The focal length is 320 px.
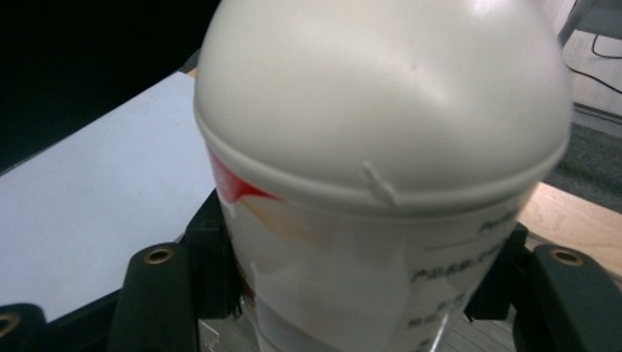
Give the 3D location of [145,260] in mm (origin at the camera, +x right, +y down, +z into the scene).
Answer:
(-34, 18, 67)

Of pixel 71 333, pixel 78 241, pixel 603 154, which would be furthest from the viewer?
pixel 603 154

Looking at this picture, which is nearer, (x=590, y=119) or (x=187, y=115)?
(x=187, y=115)

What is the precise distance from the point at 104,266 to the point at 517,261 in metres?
0.28

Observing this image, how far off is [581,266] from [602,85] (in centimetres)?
179.4

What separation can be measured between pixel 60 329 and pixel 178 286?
2.4cm

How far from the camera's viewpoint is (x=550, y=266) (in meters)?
0.07

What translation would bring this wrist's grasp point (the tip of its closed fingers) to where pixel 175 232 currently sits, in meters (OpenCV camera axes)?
(-0.123, 0.039, 0.156)

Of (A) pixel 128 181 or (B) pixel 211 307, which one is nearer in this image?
(B) pixel 211 307

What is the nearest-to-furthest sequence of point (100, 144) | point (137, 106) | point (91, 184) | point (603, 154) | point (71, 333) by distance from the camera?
1. point (71, 333)
2. point (91, 184)
3. point (100, 144)
4. point (137, 106)
5. point (603, 154)

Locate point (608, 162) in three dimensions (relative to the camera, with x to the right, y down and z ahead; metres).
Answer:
(1.035, -0.051, 1.097)

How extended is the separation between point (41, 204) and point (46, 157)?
66 mm

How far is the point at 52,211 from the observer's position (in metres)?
0.29

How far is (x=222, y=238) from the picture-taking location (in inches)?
2.98

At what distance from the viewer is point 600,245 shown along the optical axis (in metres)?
0.27

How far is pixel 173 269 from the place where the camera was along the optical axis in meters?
0.07

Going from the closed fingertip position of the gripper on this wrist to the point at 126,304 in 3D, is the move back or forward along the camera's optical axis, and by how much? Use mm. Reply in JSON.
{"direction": "back", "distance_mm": 57}

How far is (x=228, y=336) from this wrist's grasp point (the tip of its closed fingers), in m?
0.15

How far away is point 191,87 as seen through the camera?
0.40 meters

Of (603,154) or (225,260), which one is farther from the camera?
(603,154)

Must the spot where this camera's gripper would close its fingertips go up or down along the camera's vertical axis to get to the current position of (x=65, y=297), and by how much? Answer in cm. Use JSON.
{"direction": "down", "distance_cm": 8.2}

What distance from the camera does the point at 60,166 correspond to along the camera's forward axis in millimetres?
320

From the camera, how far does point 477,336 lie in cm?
20.7

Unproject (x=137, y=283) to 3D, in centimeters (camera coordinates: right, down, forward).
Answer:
(-3.3, 2.0, 6.0)

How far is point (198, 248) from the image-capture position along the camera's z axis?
0.08m

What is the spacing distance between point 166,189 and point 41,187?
0.12 m
